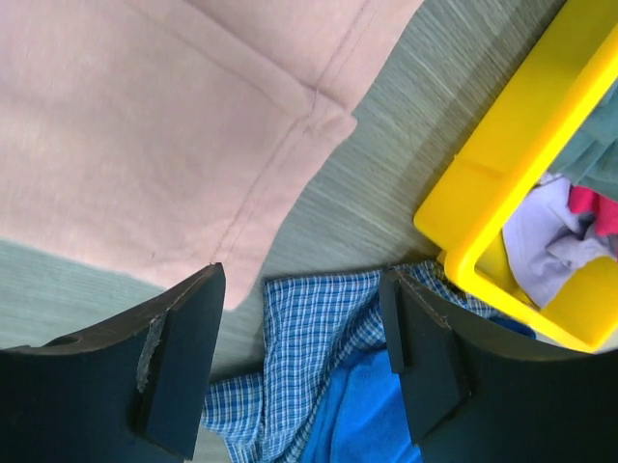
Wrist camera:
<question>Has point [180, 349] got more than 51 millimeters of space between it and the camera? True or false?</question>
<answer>true</answer>
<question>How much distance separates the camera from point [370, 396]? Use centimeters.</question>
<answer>24.7 centimeters</answer>
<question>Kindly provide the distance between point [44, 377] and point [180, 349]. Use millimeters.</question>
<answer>51 millimeters</answer>
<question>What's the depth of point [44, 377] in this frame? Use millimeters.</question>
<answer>50 millimeters</answer>
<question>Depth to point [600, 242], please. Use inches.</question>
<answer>12.0 inches</answer>
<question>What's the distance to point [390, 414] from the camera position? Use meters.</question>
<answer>0.258 meters</answer>
